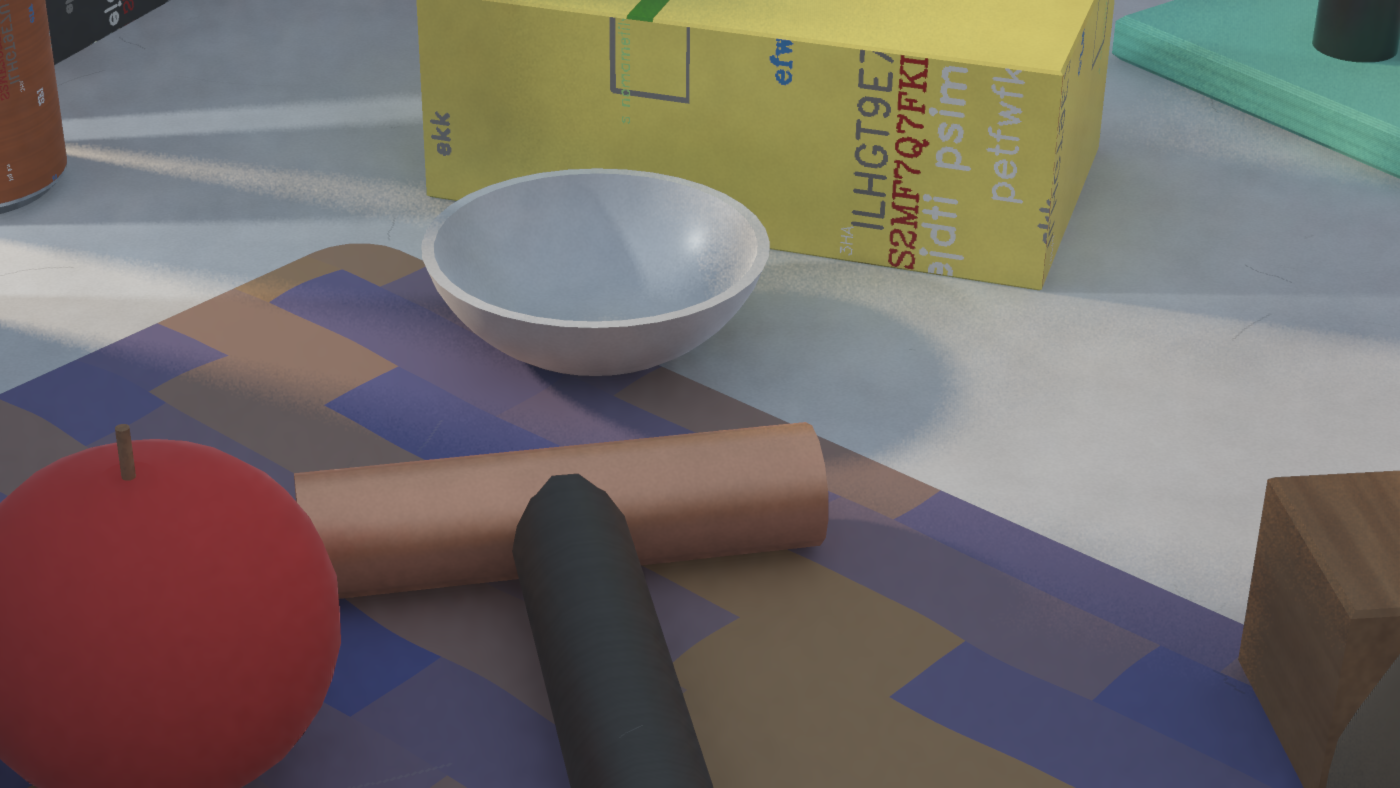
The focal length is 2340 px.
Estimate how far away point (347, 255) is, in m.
0.624
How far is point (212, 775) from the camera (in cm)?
40.9
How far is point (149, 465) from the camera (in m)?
0.415
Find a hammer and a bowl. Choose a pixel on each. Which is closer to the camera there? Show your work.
Hammer: pixel (582, 562), depth ≈ 45.9 cm
Bowl: pixel (595, 267), depth ≈ 60.7 cm
Compare the depths: 45.9 < 60.7
Closer: hammer
